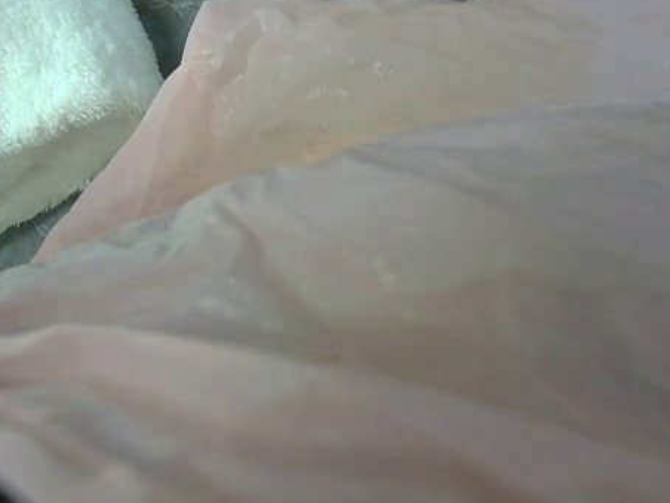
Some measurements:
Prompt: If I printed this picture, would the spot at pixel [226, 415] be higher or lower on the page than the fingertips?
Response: lower

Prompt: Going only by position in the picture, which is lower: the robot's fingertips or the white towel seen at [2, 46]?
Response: the robot's fingertips

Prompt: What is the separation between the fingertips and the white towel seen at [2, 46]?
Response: 15.0 centimeters

